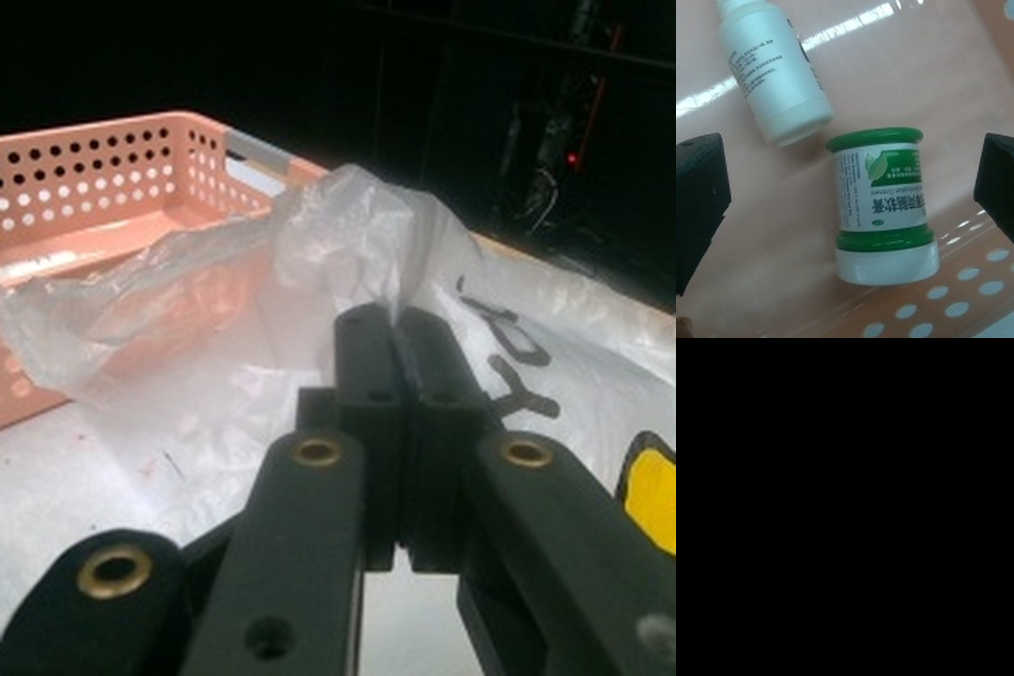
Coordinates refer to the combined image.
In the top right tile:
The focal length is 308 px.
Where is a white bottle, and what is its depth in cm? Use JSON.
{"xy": [774, 69], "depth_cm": 11.5}
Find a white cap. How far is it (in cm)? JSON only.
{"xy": [888, 266], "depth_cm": 10.7}
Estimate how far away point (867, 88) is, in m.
0.15
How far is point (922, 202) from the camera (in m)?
0.12
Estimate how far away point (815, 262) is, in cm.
14.2
